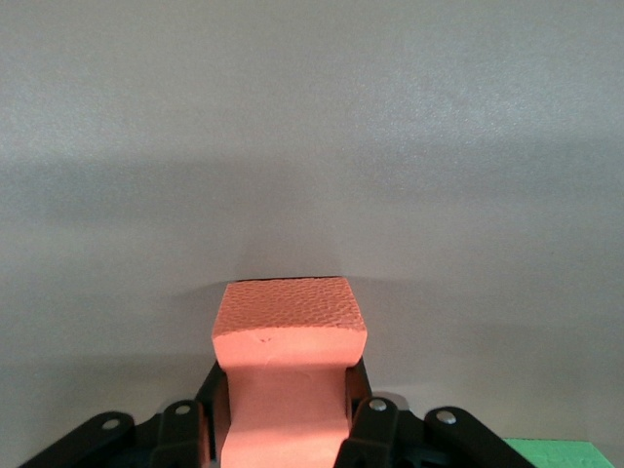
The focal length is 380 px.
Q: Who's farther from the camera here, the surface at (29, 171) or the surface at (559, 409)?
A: The surface at (559, 409)
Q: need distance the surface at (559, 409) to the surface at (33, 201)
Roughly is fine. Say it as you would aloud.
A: Thirty-one centimetres
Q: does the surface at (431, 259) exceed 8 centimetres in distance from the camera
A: Yes
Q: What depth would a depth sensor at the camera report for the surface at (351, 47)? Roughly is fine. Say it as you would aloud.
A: Seventeen centimetres
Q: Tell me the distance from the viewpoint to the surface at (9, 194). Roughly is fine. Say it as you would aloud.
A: Eighteen centimetres
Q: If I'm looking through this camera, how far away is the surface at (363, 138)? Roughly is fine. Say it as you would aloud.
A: Eighteen centimetres
